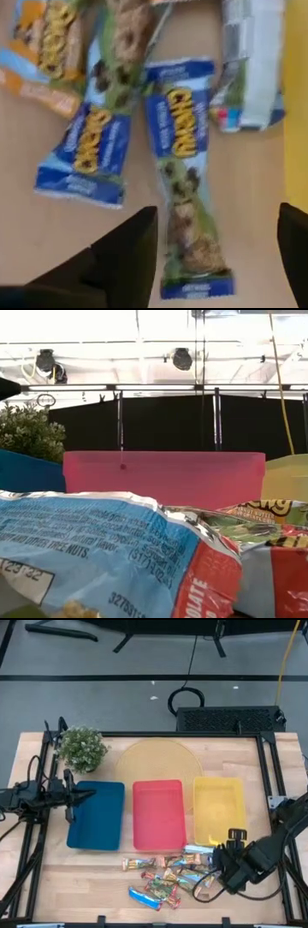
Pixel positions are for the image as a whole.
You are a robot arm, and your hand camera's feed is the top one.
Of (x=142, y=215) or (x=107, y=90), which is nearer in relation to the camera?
(x=142, y=215)

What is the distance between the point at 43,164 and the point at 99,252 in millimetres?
97

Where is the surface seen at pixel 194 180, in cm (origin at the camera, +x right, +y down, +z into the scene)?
(2.1, 1.4, 16.5)

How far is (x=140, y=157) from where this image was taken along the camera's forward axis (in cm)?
18.3

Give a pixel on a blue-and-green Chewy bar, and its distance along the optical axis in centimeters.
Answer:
[189,180], 16.5 centimeters

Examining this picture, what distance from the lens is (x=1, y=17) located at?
0.543ft

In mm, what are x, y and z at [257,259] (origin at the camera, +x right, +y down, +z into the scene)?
(65, 66, 199)

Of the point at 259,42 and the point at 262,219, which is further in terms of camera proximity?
the point at 262,219

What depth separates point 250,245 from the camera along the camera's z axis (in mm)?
197

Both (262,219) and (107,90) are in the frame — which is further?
(262,219)

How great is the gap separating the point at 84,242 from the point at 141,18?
0.124m

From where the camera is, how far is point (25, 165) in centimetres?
18.1

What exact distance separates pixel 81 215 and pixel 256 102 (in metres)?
0.113

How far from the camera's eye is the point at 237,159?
18.5 centimetres

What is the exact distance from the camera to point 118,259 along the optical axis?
0.068m

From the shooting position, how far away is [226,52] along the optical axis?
159mm

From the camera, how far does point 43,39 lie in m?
0.158

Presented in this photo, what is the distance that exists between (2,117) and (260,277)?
17.6 cm
